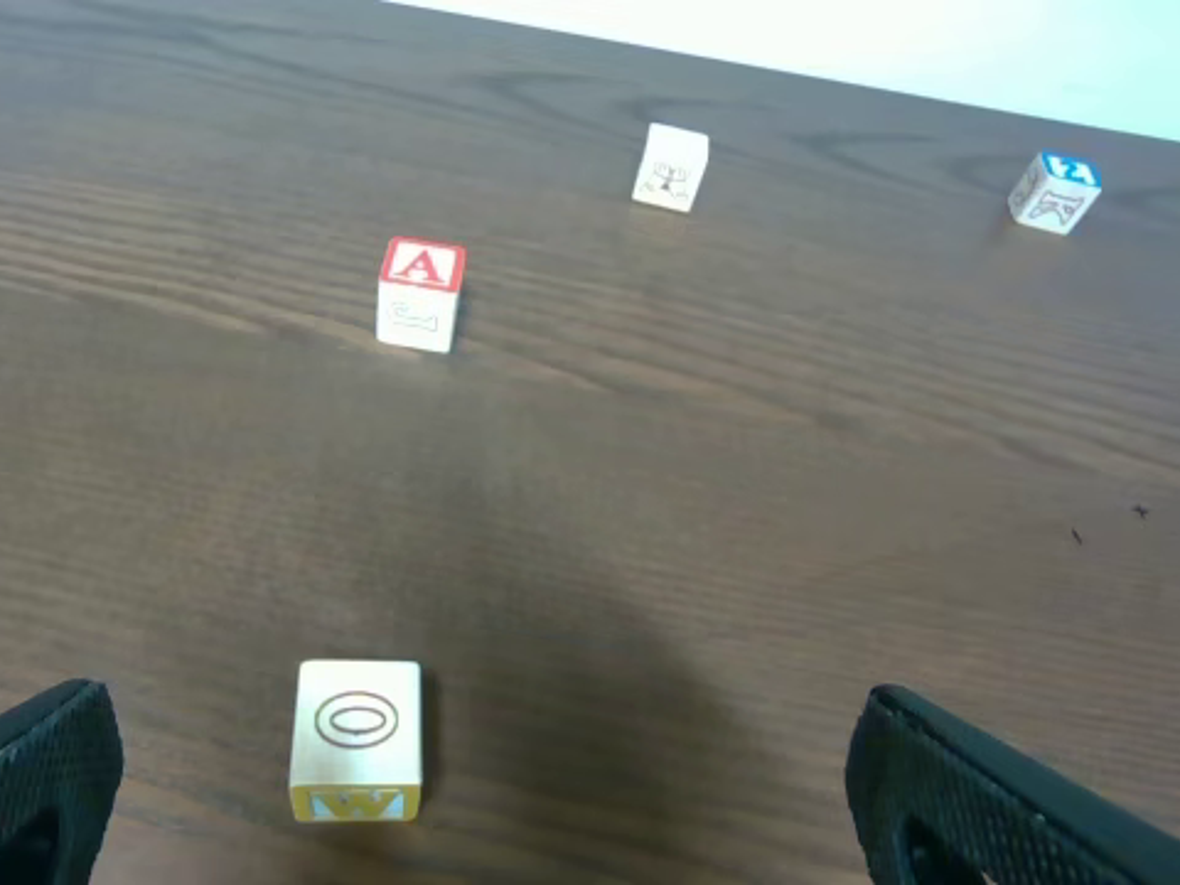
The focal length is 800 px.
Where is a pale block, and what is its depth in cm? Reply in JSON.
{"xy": [677, 151], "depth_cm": 38.9}
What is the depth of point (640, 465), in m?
0.29
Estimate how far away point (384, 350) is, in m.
0.32
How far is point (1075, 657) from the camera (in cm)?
26.1
